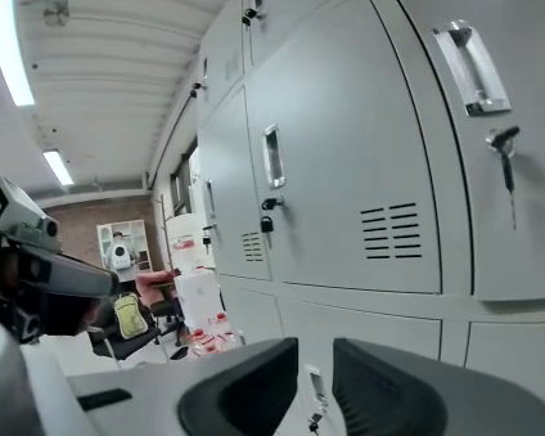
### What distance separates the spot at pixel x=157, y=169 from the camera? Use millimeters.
3418 millimeters

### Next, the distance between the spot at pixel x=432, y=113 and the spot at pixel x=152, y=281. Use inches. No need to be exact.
109 inches

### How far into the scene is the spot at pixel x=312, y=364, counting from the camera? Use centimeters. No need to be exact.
30 centimeters

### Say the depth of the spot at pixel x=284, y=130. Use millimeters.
311 millimeters

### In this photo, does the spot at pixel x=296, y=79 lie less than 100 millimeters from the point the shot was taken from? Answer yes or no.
no

